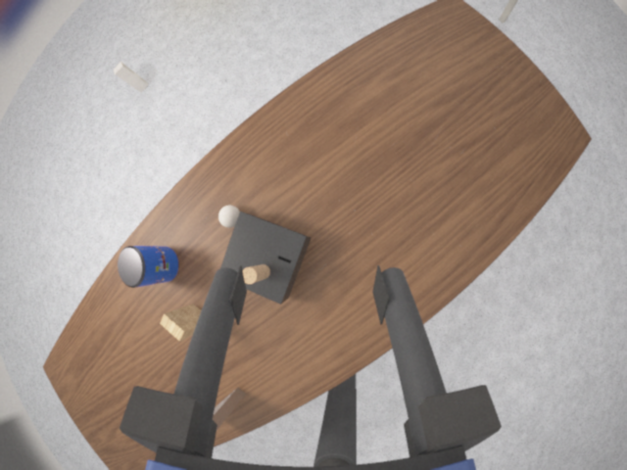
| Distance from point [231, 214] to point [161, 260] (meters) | 0.160 metres |
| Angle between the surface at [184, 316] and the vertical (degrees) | 0 deg |
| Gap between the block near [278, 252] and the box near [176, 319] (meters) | 0.102 metres |
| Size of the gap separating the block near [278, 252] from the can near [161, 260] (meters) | 0.118 metres |
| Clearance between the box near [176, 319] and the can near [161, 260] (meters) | 0.065 metres |
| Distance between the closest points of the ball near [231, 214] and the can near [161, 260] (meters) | 0.127 metres |
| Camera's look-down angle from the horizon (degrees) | 82 deg |
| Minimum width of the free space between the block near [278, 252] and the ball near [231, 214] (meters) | 0.011 metres |
